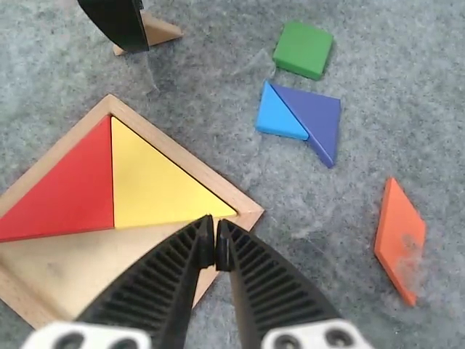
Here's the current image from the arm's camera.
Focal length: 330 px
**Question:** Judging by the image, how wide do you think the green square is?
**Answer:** Around 3.6 cm, I'd say.

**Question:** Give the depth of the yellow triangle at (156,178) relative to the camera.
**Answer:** About 19.6 cm from the camera.

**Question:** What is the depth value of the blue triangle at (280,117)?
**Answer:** Somewhere near 21.3 cm.

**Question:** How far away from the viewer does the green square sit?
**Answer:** 23.2 cm from the camera.

